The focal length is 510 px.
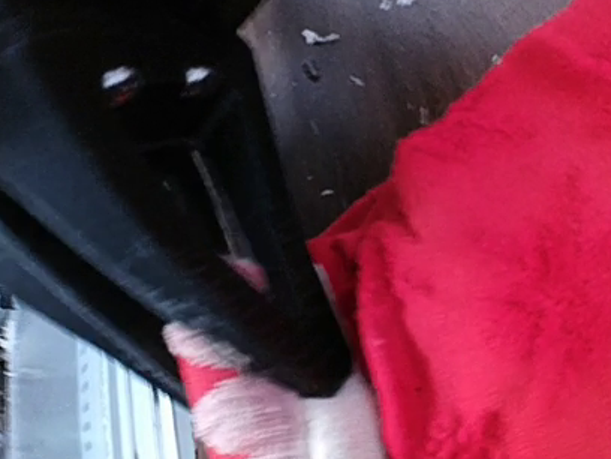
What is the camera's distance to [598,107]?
0.201 feet

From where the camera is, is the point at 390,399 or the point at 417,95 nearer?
the point at 390,399

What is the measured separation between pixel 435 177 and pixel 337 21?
0.243 feet

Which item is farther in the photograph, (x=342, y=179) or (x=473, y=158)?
(x=342, y=179)

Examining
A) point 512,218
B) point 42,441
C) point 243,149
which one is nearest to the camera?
point 512,218

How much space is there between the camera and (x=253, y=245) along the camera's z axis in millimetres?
96

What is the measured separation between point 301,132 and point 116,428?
0.163 metres

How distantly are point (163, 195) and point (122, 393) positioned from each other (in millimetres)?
172

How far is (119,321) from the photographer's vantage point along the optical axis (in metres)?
0.081

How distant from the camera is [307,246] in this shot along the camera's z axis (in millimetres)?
96

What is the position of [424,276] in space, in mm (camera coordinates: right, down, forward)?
(18, 7, 74)

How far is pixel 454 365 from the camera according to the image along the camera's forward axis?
0.069 meters

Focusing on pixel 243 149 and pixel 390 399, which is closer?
pixel 390 399

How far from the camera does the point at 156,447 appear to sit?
7.05 inches

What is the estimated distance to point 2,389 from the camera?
2.569 feet

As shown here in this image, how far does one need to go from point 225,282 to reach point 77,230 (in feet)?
0.079

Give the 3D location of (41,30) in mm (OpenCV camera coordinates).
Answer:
(-38, -29, 63)

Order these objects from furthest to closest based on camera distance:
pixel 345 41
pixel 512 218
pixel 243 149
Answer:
pixel 345 41 > pixel 243 149 > pixel 512 218

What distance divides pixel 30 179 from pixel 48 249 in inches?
0.60

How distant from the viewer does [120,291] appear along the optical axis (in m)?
0.082

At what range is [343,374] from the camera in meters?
0.083

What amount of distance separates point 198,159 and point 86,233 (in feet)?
0.138

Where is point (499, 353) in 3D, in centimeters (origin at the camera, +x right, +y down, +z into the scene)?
(2.6, 1.7, 6.5)
